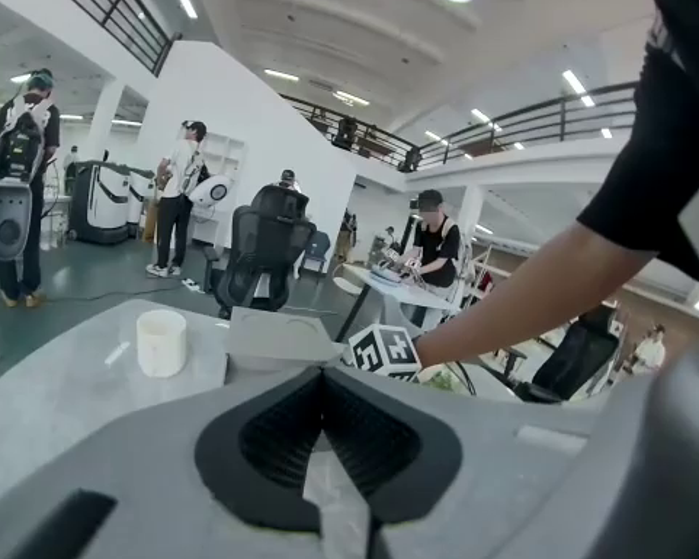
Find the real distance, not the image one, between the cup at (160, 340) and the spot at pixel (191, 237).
3.81 meters
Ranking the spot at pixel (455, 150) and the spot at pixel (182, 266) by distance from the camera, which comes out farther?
the spot at pixel (455, 150)
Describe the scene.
A gripper with dark, ridged fingers points over a table in a large, bright hall with white walls and an upper level with railings. An arm reaches in from the right near a cube with black and white markings. Several people stand or work in the background, among office chairs, tables and equipment.
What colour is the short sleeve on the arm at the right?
The sleeve is black.
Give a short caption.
Gripper's view of a busy indoor workspace
